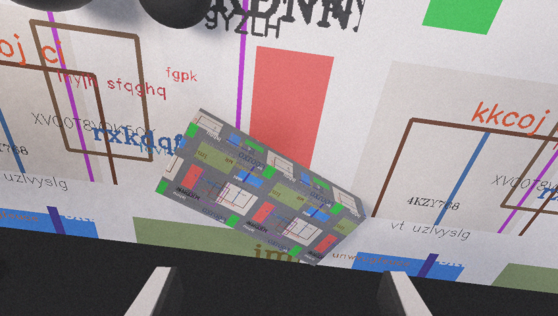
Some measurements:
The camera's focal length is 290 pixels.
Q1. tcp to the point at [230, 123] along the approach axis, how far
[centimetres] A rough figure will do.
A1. 11 centimetres or so.

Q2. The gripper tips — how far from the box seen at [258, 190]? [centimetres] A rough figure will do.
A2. Around 9 centimetres to the box seen at [258, 190].

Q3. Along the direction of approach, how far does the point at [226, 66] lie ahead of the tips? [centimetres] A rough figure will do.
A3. 11 centimetres from the fingertips.

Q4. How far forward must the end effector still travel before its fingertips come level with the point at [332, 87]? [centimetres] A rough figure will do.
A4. Estimated 11 centimetres.

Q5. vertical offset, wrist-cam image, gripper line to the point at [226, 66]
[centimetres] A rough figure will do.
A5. Roughly 5 centimetres up.

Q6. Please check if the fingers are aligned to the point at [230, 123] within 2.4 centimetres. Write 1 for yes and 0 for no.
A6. 0

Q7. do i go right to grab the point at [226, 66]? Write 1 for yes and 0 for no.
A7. 0

